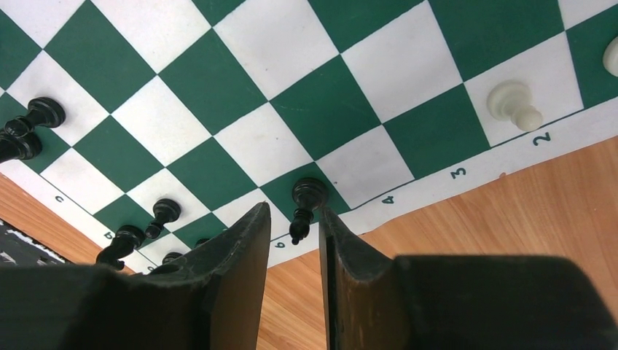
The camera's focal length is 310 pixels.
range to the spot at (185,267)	75 mm.
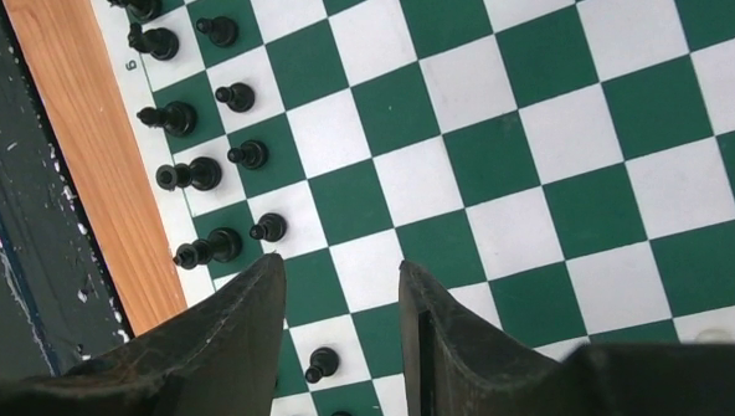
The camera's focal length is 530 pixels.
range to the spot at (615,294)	246 mm.
